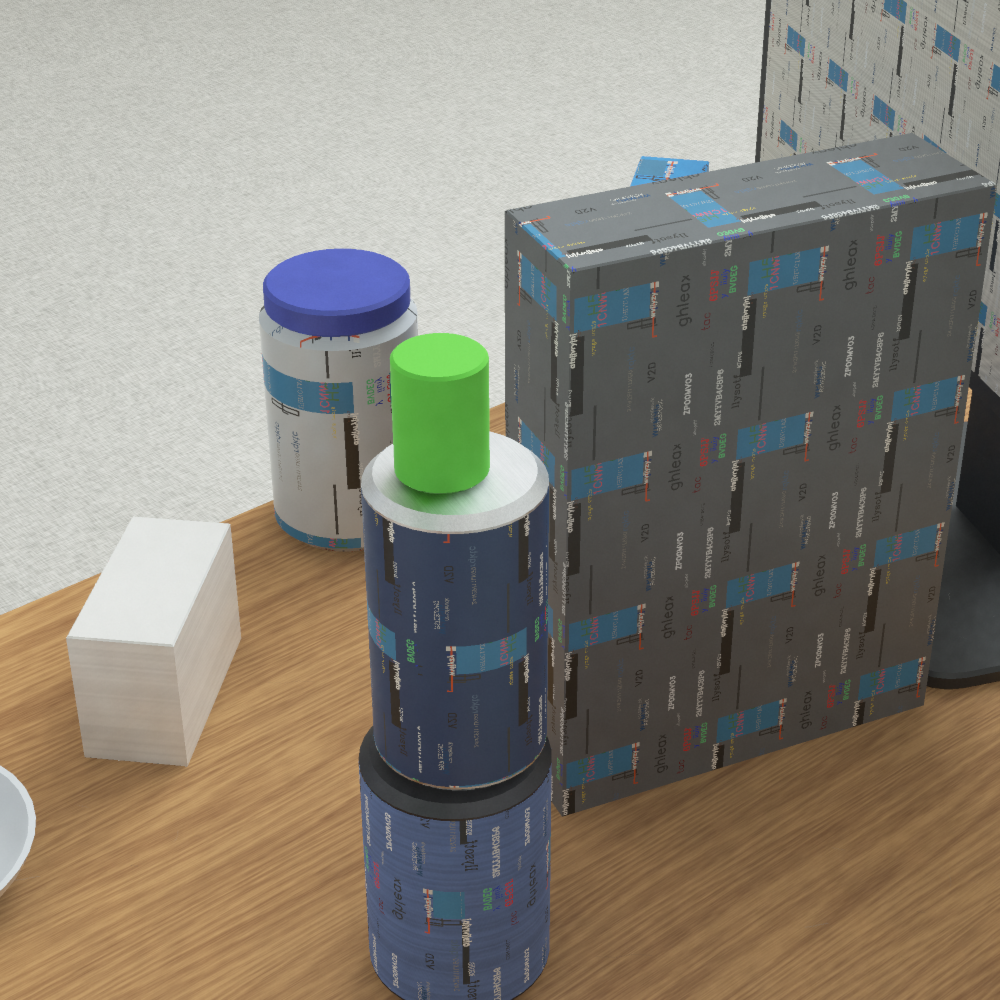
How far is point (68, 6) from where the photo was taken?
3.836m

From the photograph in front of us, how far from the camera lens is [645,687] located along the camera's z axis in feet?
2.819

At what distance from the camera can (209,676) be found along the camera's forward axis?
3.072 feet

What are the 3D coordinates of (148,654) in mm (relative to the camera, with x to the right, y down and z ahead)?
(-157, 69, 876)

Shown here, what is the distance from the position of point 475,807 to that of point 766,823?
201mm

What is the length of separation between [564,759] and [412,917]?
13.2cm

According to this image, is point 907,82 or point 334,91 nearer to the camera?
point 907,82

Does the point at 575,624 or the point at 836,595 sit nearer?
the point at 575,624

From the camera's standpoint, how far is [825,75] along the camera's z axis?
44.34 inches

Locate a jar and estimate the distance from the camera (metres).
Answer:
(330,384), 0.996 metres

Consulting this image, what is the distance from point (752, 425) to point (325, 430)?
0.919ft

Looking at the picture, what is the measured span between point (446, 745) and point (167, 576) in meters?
0.251

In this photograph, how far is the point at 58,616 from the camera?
39.77 inches

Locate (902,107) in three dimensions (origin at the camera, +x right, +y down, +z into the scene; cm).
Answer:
(21.3, -20.8, 104.1)

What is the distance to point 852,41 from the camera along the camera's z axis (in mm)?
1086

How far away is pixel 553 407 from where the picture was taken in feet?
2.555

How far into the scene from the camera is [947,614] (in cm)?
99.0
